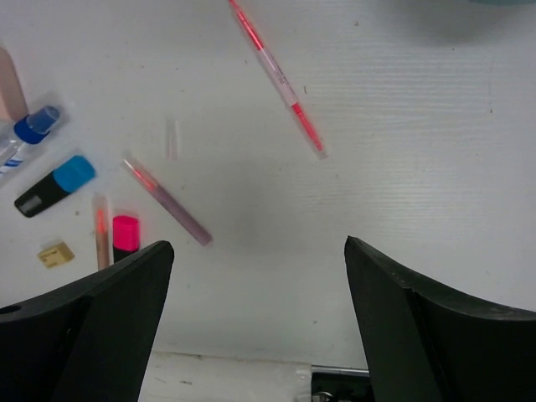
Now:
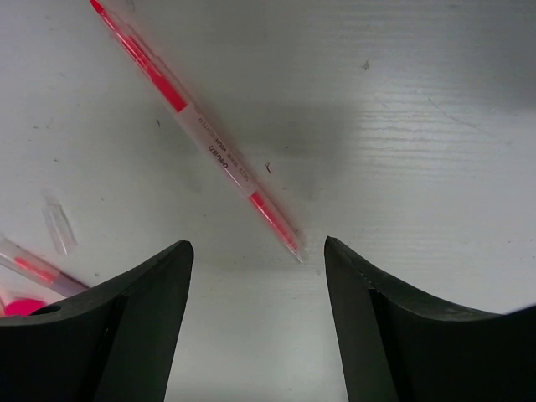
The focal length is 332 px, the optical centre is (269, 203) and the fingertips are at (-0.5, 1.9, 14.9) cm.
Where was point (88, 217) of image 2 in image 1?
[190, 132]
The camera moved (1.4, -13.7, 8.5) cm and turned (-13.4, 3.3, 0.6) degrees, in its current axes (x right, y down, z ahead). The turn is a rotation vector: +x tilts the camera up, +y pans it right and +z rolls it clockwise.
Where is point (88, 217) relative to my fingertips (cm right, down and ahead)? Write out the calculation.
Same point in image 1: (190, 132)
Lens distortion: small
With the camera's turn undone = (190, 132) rotated by (13.4, -3.3, -0.6) degrees = (161, 44)
Disparity in y = 44 - 217 = -173 px
Pixels from centre = 44 - 203 = -159 px
Depth = (focal length × move down - pixels from centre × move ahead) / disparity = (332 × (-13.7) - (-159) × 8.5) / (-173) = (-4548.4 - (-1351.5)) / (-173) = -3196.9 / (-173) = 18.5 cm
Right of the camera = (x - centre x) × depth / focal length = (88 - 269) × 18.5 / 332 = -10.1 cm
Down from the camera = (y - centre y) × depth / focal length = (217 - 203) × 18.5 / 332 = 0.8 cm
From the fingertips = (right, down, depth) - fingertips = (-10.1, 0.8, 18.5) - (-0.5, 1.9, 14.9) = (-9.6, -1.1, 3.6) cm
Between the fingers? no
